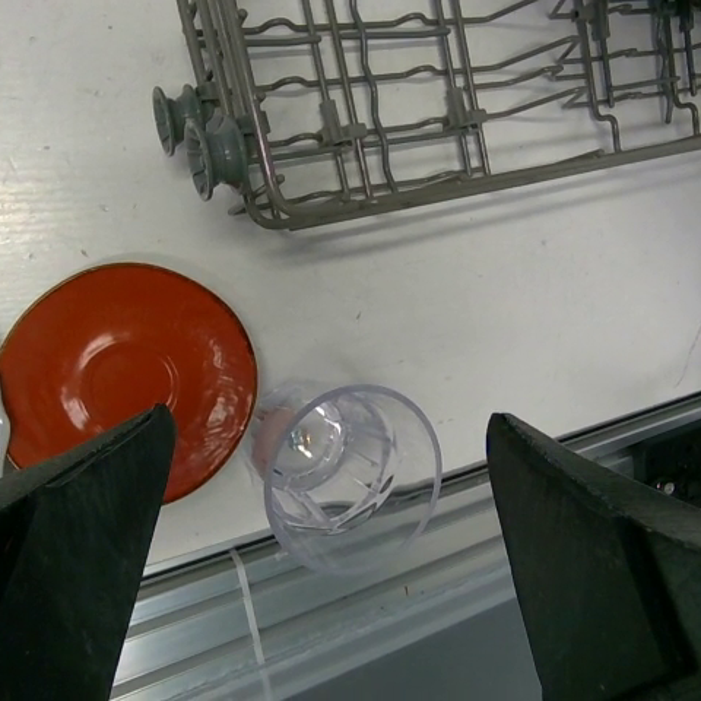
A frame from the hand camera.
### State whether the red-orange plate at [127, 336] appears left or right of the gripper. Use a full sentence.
From the hand's current position, the red-orange plate at [127, 336] is to the left.

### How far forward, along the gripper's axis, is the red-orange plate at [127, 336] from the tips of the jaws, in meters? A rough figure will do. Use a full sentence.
The red-orange plate at [127, 336] lies ahead of the gripper tips, along the gripper axis, by 0.10 meters.

